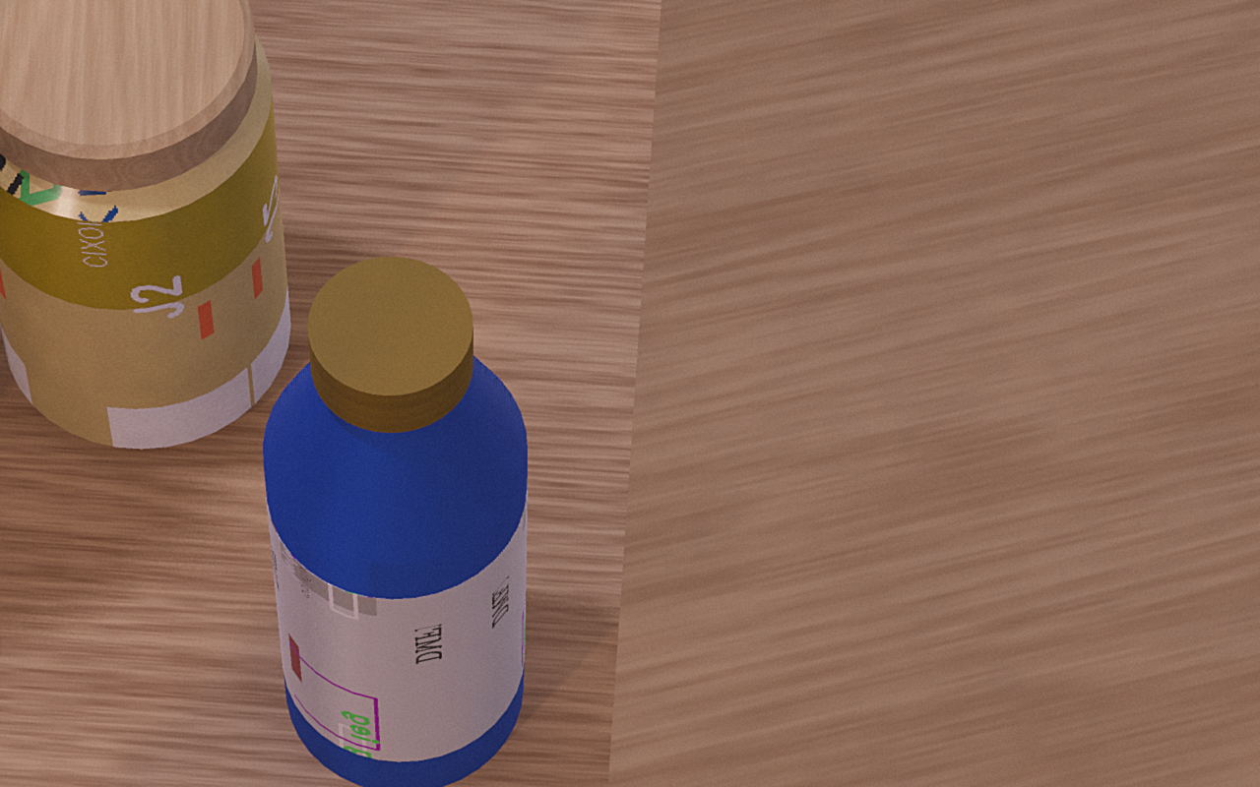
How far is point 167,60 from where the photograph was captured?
2.499ft

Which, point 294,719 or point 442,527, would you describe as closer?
point 442,527

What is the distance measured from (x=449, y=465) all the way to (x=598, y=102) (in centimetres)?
20.6

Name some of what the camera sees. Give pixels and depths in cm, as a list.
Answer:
- bottle (398,533): 71.7 cm

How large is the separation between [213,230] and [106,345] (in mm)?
41

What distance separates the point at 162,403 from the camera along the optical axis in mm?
825

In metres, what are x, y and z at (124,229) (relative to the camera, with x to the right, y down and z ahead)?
(-0.101, -0.033, 0.768)

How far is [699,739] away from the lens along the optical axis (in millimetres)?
1637

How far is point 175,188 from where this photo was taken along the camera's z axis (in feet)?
2.515

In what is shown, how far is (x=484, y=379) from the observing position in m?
0.723

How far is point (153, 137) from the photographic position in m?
0.752

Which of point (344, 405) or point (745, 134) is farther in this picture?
point (745, 134)

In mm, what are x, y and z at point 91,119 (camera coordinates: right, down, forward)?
(-105, -54, 754)

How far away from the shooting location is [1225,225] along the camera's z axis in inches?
70.27

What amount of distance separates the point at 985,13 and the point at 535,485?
1038 mm

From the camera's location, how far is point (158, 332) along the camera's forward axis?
2.630 ft
